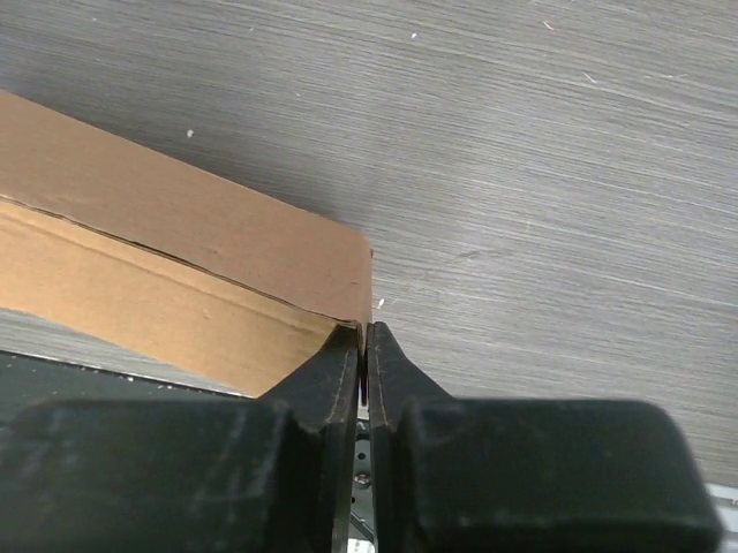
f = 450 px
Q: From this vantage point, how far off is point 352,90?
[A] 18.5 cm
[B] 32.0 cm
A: B
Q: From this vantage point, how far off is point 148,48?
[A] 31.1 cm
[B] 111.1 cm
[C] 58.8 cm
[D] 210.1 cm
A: A
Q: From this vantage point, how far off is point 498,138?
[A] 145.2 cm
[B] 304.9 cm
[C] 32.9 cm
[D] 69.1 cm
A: C
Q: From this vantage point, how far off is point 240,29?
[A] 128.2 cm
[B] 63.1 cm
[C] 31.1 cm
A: C
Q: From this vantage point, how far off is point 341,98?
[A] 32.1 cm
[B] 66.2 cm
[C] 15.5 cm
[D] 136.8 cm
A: A
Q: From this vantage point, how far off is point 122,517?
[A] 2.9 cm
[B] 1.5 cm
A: A
